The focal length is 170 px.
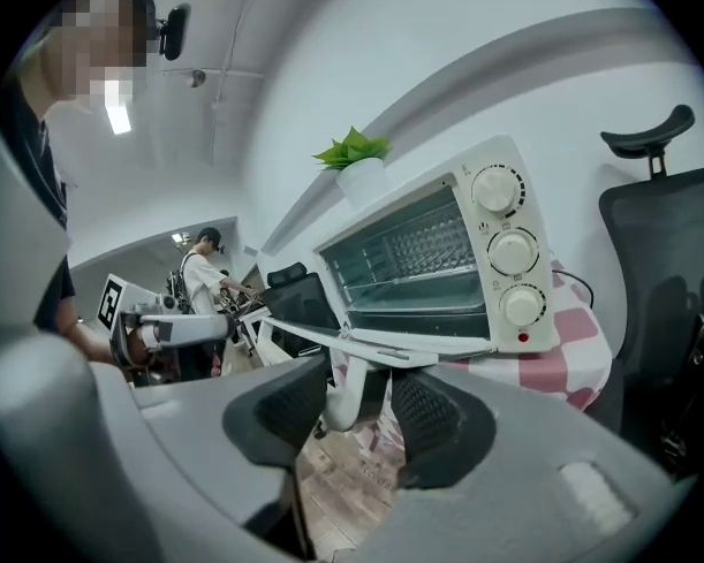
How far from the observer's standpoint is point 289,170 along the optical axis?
3.933 ft

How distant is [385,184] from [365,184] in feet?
0.136

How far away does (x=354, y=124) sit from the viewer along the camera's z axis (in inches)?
26.42

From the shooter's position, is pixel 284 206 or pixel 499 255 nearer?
pixel 499 255

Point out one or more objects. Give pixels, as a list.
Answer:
- person [207, 278]
- door [369, 351]

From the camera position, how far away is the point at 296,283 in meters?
1.450

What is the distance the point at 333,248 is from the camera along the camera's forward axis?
385 mm

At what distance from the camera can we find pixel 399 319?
33.0 centimetres

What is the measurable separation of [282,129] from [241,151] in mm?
1534

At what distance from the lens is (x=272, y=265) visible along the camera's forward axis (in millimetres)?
2556

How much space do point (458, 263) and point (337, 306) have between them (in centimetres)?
32.1

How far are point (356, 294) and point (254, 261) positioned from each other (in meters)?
3.244

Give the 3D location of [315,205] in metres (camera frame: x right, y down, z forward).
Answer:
(-0.303, -0.619, 1.330)

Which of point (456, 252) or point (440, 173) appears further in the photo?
point (456, 252)

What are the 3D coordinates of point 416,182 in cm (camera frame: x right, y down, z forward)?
(7.7, -11.8, 18.2)

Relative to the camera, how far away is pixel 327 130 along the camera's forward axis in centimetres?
79.6

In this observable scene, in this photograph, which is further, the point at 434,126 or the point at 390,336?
the point at 434,126

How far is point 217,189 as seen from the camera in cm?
209.6
